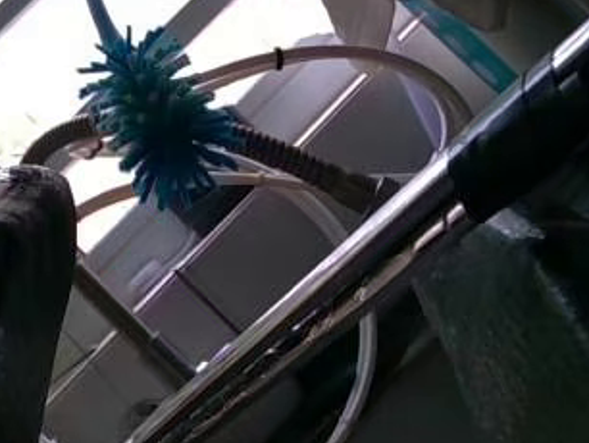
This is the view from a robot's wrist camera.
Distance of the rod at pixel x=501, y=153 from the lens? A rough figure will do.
3 in
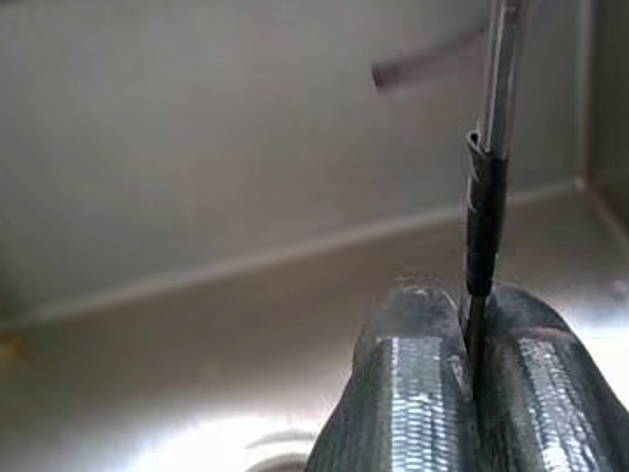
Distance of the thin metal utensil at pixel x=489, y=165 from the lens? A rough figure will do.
3 in
